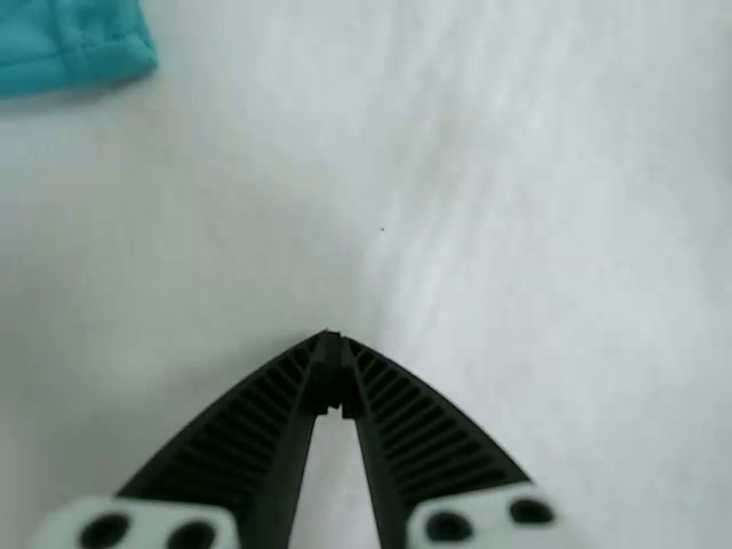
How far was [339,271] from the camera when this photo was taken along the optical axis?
131 millimetres

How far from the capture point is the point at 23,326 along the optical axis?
0.475 ft

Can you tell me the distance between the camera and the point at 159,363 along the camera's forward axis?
0.141 m

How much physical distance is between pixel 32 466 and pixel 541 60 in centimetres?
17.5

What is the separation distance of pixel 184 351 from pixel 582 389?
4.05 inches

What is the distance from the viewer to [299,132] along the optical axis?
0.129 meters

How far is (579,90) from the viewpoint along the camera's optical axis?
12.0 cm

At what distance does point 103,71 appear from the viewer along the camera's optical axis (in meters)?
0.126

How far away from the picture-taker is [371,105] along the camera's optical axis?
12.6cm

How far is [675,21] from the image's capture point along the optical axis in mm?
116

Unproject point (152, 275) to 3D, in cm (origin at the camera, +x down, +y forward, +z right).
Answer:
(0.0, 13.8, -5.7)

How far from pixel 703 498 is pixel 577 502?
3.0 centimetres

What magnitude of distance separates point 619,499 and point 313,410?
0.080m

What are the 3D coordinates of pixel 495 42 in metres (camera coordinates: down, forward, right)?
(-0.054, 0.121, 0.030)
